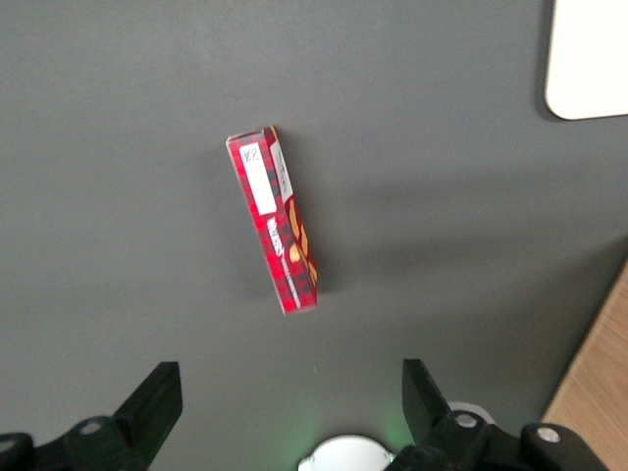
> What is the up/down distance the TCP must travel in the tool frame to align with the box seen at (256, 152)?
up: 10.4 cm
> left or right of the gripper, the box?
left
> how far forward must the claw go to be level with the box
25.4 cm
